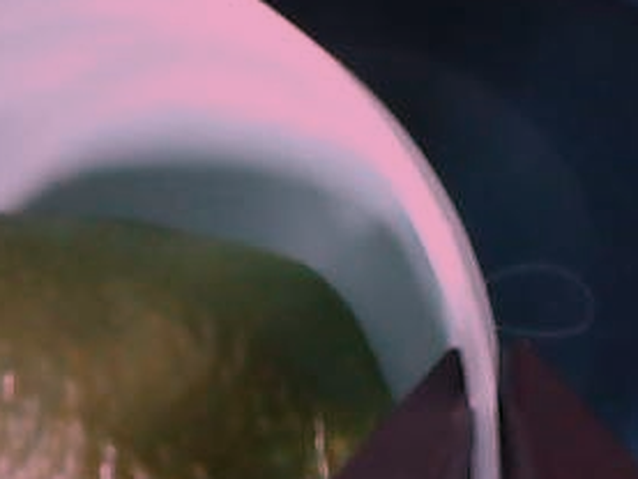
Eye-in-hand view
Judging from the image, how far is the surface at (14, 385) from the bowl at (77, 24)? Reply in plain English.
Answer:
Around 5.0 cm, point to point.
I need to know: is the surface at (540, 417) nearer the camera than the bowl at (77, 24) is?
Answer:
yes
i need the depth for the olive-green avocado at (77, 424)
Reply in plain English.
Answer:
Approximately 13.9 cm.
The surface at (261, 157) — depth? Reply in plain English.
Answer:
It's 16.5 cm away.
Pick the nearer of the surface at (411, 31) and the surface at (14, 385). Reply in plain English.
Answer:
the surface at (14, 385)
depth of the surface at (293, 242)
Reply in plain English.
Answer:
Roughly 16.8 cm.
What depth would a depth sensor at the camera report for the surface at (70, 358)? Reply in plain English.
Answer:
Depth: 14.2 cm.
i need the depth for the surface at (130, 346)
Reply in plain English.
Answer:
It's about 14.2 cm away.
